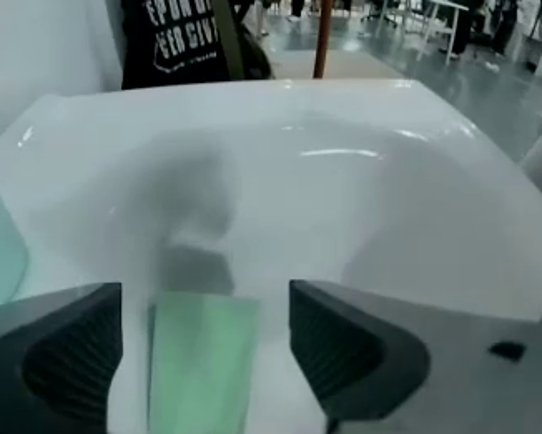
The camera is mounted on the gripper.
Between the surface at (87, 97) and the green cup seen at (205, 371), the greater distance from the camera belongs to the surface at (87, 97).
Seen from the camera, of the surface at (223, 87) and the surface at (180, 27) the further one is the surface at (180, 27).
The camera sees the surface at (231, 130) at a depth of one hundred seventy-two millimetres.
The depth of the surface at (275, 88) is two hundred five millimetres.
